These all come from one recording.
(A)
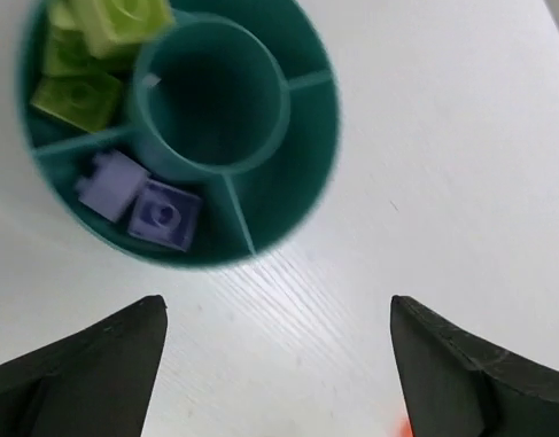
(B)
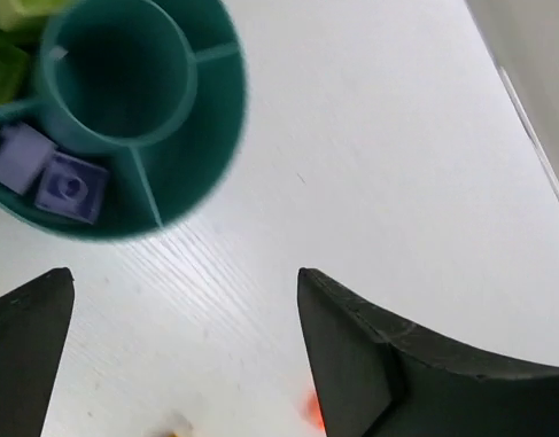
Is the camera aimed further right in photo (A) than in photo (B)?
no
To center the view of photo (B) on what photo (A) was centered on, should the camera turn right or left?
left
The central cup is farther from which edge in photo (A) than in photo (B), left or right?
left
